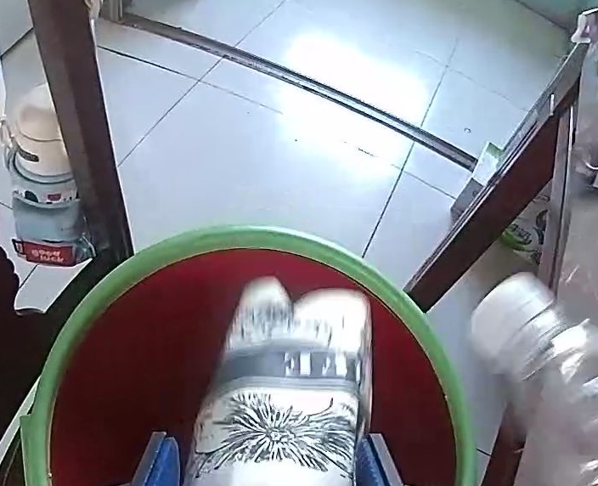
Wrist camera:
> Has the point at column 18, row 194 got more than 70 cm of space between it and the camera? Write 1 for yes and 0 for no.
0
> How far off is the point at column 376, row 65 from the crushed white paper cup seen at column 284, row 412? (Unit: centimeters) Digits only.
159.8
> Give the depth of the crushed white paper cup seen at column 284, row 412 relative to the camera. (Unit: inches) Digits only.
4.3
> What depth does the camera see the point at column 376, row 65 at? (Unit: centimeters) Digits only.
156.9
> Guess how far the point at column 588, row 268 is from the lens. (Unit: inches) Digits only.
11.1
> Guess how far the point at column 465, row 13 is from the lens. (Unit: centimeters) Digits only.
195.5
